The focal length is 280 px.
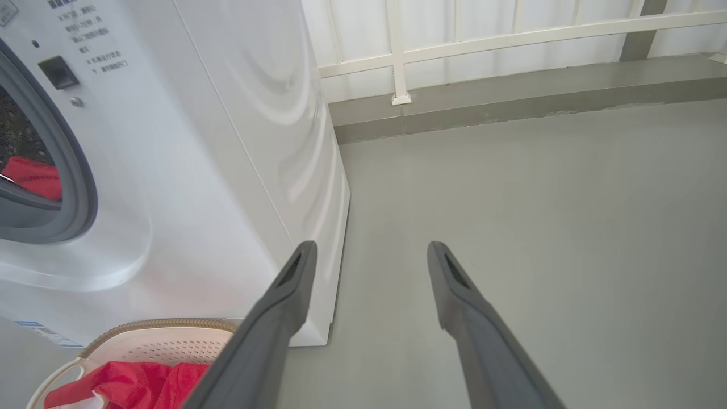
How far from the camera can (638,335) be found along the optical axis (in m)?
0.41

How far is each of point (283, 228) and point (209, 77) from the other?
179 mm

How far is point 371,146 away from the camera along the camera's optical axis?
3.455 feet

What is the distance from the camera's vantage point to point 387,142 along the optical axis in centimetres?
105.0

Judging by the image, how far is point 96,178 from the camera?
0.893 feet

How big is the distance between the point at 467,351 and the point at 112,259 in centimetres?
46.3

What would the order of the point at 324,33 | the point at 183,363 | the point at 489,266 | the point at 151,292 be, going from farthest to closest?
the point at 324,33 > the point at 489,266 > the point at 183,363 > the point at 151,292

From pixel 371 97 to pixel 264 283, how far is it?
3.513 ft

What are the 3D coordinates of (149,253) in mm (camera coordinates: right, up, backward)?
(-252, -28, -318)

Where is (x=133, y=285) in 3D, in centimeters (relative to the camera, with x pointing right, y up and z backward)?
(-31.2, -7.6, -36.7)

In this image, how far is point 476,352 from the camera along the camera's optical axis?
66mm

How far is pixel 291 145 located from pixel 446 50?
90.3 centimetres

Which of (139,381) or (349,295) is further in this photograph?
(349,295)

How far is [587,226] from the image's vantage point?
23.08 inches

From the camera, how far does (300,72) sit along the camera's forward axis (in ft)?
1.56

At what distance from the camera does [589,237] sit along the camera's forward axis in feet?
1.86

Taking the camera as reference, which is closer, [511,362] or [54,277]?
[511,362]

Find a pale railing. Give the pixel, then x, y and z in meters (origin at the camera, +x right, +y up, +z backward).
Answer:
(513, 37), at (0.529, 0.682, -0.959)
